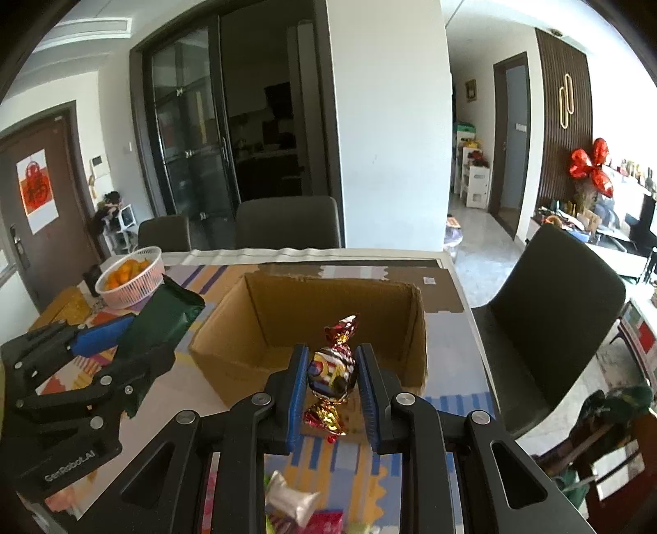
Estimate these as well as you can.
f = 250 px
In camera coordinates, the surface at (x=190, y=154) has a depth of 147 centimeters.
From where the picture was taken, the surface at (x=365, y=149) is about 120 centimeters away.
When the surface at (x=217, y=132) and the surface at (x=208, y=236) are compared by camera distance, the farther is the surface at (x=208, y=236).
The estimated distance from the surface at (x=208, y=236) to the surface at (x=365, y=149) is 141 centimeters.
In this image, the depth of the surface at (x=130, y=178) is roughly 148 centimeters.
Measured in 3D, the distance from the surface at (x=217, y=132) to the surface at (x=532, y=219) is 270 centimeters.
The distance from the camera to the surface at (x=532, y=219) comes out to 176 centimeters.
